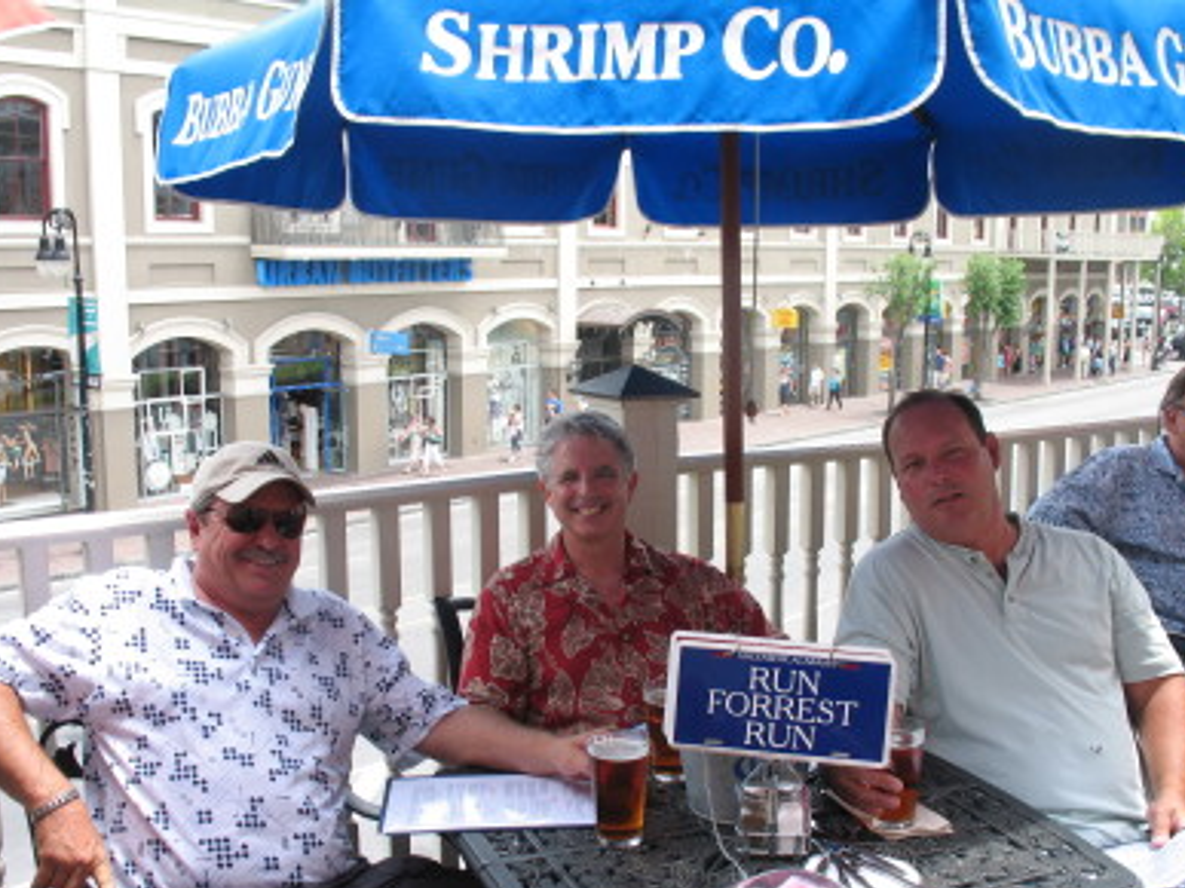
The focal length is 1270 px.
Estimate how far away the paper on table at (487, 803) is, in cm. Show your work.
Edges: (382, 806), (594, 796)
Actual size ≈ 33.3 cm
Size in the image = √((594 − 382)² + (806 − 796)²) = 212 px
Depth = focal length × actual size ÷ size in the image = 1270 × 33.3 ÷ 212 = 199.5 cm
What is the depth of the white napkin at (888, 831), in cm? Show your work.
Edges: (823, 791), (952, 832)
Actual size ≈ 19.7 cm
Size in the image = √((952 − 823)² + (832 − 791)²) = 135 px
Depth = focal length × actual size ÷ size in the image = 1270 × 19.7 ÷ 135 = 185.3 cm
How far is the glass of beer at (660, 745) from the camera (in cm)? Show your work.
Edges: (656, 684), (669, 783)
Actual size ≈ 16.5 cm
Size in the image = √((669 − 656)² + (783 − 684)²) = 100 px
Depth = focal length × actual size ÷ size in the image = 1270 × 16.5 ÷ 100 = 209.6 cm
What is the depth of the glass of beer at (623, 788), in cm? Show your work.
Edges: (617, 729), (629, 848)
Actual size ≈ 17.0 cm
Size in the image = √((629 − 617)² + (848 − 729)²) = 120 px
Depth = focal length × actual size ÷ size in the image = 1270 × 17.0 ÷ 120 = 179.9 cm
